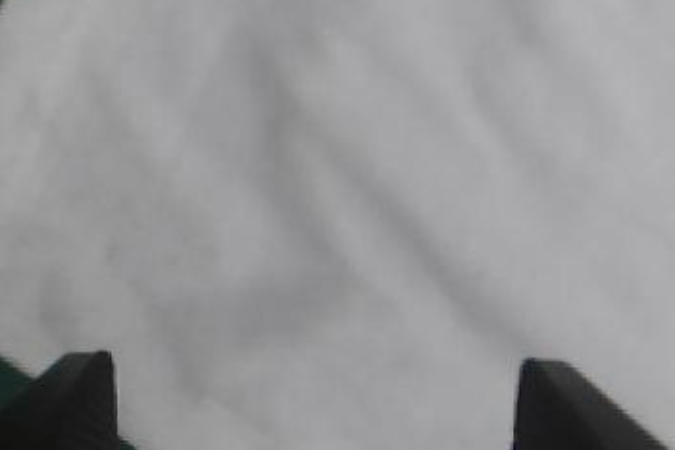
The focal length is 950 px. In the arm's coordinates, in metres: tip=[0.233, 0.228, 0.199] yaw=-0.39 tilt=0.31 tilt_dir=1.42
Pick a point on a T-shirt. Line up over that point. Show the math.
T-shirt: pixel (422, 85)
Spot straight below the gripper: (340, 276)
Error right in the image ≈ 0.018 m
Error up in the image ≈ 0.048 m
Image right, in the arm's axes = (cos(yaw), sin(yaw)) = (cos(-0.39), sin(-0.39)) = (0.925, -0.380)
Image up, in the arm's axes = (-sin(yaw), cos(yaw)) = (0.380, 0.925)
Move = error right × image right + error up × image up = 0.018 × (0.925, -0.380) + 0.048 × (0.380, 0.925) = (0.035, 0.038) m
Goal = tip + move = (0.233, 0.228) + (0.035, 0.038) = (0.268, 0.266) m
Length of the move = √(0.035² + 0.038²) = 0.052 m
Lined up to begin with (within 0.02 m)? 0.052 ≥ 0.02, so no
